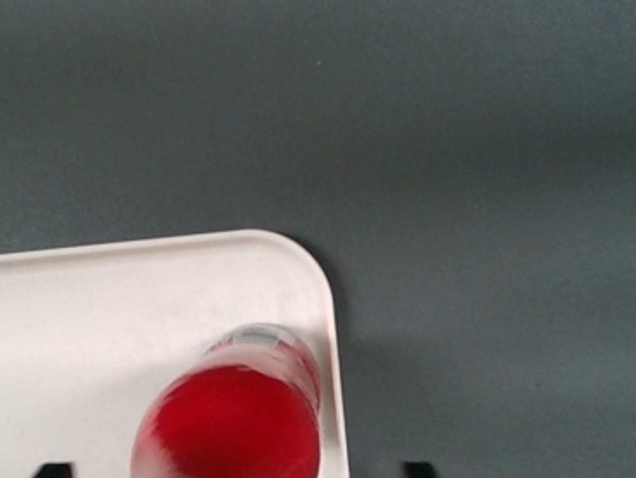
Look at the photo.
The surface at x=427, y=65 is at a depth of 297 mm.
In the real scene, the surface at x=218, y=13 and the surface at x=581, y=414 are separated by 235 mm, point to point.
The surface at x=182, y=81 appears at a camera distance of 293 mm.
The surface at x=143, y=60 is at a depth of 293 mm.
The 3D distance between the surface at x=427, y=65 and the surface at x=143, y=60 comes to 124 mm.
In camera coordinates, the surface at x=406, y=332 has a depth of 294 mm.
